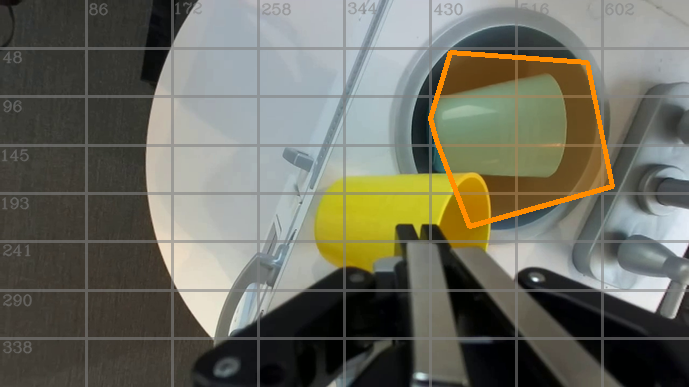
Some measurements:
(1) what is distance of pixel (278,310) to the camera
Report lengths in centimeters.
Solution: 10.0 centimeters.
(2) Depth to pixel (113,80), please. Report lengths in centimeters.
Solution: 125.1 centimeters.
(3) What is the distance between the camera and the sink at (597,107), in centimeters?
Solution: 28.5 centimeters.
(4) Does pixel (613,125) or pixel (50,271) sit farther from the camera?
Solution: Pixel (50,271).
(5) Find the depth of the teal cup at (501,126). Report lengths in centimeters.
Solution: 27.1 centimeters.
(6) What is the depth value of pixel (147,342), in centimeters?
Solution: 140.6 centimeters.
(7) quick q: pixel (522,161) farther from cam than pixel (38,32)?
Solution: No.
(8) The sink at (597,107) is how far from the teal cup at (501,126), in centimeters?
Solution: 7.8 centimeters.
